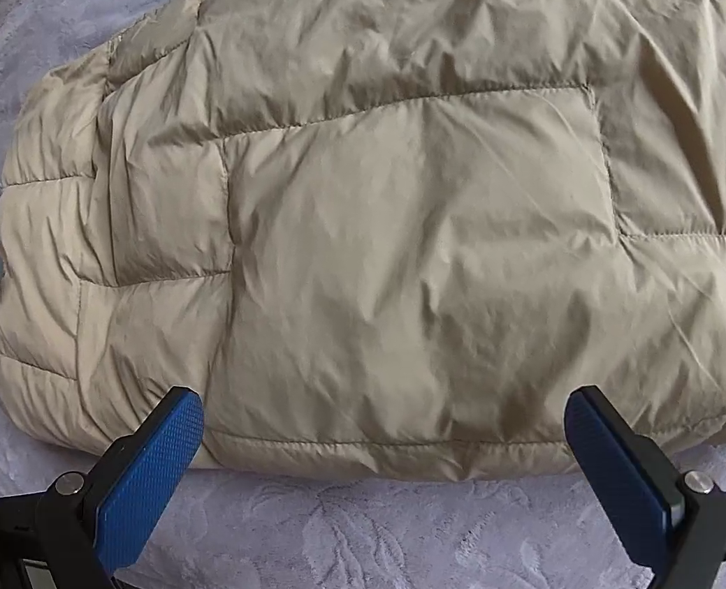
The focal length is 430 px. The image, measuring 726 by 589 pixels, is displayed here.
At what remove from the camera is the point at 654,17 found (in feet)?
0.35

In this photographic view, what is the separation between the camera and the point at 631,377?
0.355ft

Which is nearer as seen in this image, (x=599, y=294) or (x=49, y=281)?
(x=599, y=294)

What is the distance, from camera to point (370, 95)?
138mm

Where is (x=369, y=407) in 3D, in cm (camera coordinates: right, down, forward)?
(0.2, 3.6, 13.3)

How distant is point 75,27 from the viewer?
0.33 metres

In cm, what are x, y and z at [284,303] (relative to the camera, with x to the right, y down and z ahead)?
(-2.5, 0.3, 13.3)

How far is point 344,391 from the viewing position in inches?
5.24

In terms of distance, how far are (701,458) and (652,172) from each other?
0.12 metres

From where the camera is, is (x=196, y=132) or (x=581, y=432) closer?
(x=581, y=432)

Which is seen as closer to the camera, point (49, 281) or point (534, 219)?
point (534, 219)

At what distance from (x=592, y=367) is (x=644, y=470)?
0.05 meters

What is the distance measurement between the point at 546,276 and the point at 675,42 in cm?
10.5

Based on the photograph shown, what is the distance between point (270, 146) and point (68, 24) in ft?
1.48

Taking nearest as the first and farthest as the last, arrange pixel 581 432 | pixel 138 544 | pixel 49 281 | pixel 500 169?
pixel 138 544, pixel 581 432, pixel 500 169, pixel 49 281

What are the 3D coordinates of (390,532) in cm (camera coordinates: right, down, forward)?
(1.1, 10.8, 17.5)

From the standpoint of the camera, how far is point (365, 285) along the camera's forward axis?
0.13m

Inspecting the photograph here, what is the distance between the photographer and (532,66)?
4.77 inches

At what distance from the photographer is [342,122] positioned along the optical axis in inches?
5.50

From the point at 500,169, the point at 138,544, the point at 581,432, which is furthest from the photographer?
the point at 500,169

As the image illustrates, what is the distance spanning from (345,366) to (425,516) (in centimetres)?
9.2

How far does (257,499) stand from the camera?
20.1 cm

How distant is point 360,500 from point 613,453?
135mm
